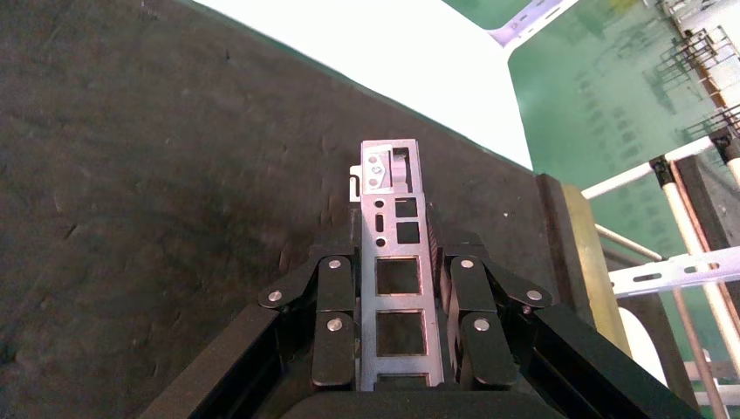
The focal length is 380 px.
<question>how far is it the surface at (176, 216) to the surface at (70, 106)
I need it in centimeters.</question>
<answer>about 6 cm</answer>
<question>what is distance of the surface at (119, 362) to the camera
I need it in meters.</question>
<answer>about 0.14 m</answer>
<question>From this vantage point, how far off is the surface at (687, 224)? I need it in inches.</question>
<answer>about 33 in</answer>
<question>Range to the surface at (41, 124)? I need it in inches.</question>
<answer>about 6 in</answer>
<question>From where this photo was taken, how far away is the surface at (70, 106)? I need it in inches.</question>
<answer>about 6 in</answer>
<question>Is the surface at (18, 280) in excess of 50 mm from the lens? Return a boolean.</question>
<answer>true</answer>
